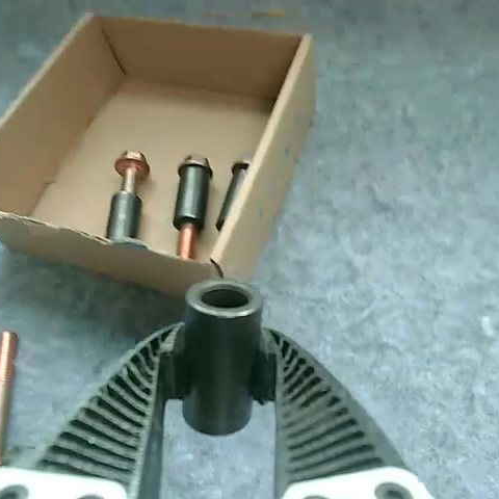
The straight-line distance between the cardboard box at [168, 90] and the dark grey metal sleeve at [125, 203] is 111 mm.
The cardboard box is roughly 162 mm across.
Of the two, the cardboard box and the dark grey metal sleeve at [125, 203], the one nearest the camera is the dark grey metal sleeve.
